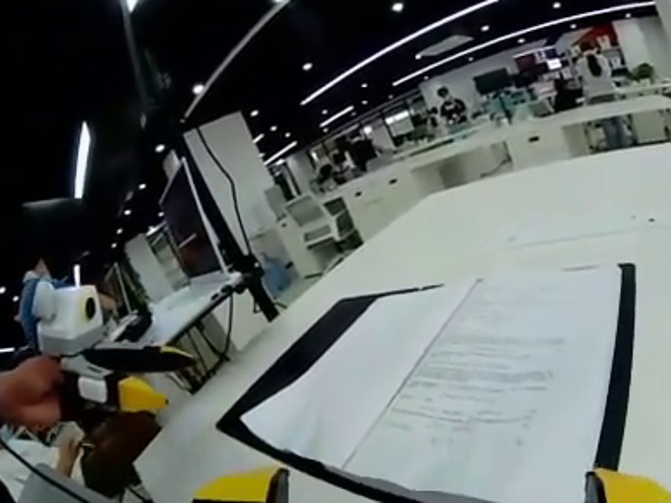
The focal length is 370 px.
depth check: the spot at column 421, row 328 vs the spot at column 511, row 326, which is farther The spot at column 421, row 328
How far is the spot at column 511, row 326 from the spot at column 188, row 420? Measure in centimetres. 52.3 cm
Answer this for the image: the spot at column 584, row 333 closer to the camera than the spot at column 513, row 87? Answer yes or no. Yes
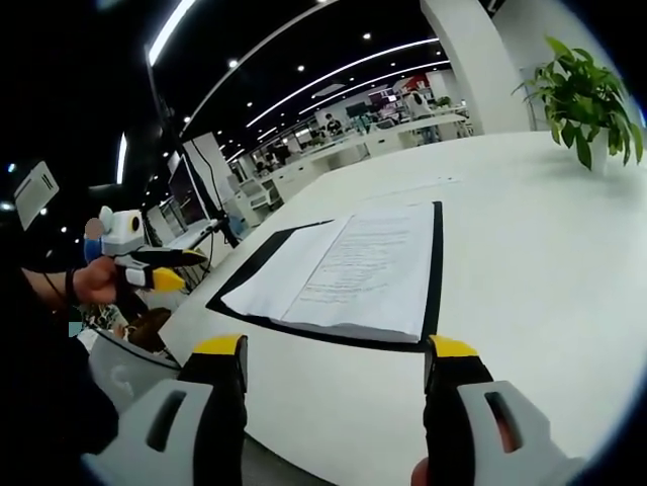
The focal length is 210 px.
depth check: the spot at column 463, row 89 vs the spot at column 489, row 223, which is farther The spot at column 463, row 89
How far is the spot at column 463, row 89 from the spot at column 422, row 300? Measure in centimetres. 308.2 cm
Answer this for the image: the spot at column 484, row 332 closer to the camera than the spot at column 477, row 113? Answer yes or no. Yes
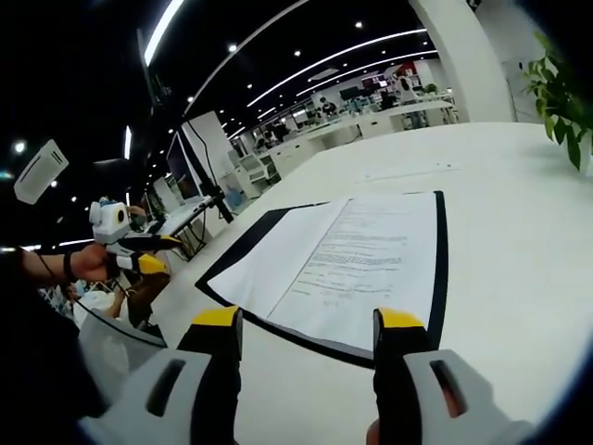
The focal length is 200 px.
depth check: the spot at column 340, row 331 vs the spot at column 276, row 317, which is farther The spot at column 276, row 317
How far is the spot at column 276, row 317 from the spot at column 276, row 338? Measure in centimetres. 2.8 cm
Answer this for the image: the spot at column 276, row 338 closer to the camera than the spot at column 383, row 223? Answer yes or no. Yes
